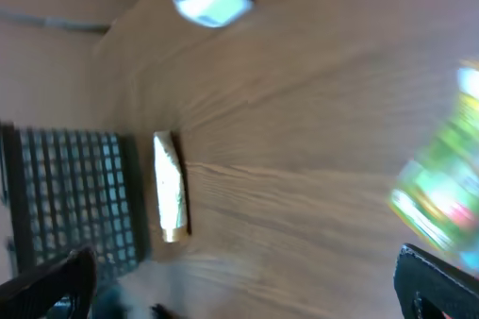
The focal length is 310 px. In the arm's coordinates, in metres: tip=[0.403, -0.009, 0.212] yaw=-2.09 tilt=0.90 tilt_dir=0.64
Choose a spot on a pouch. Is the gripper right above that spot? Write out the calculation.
Pouch: at (460, 182)
Going straight down, the gripper lands at: (438, 182)
Offset right in the image ~ 0.013 m
Offset up in the image ~ 0.003 m
Image right, in the arm's axes = (cos(yaw), sin(yaw)) = (cos(-2.09), sin(-2.09)) = (-0.496, -0.868)
Image up, in the arm's axes = (-sin(yaw), cos(yaw)) = (0.868, -0.496)
Move = offset right * image right + offset up * image up = 0.013 * (-0.496, -0.868) + 0.003 * (0.868, -0.496) = (-0.004, -0.013) m
Goal = tip + move = (0.403, -0.009) + (-0.004, -0.013) = (0.399, -0.022) m
Distance to move = sqrt((-0.004)**2 + (-0.013)**2) = 0.014 m
Lined up (within 0.02 m)? 0.014 < 0.02, so yes
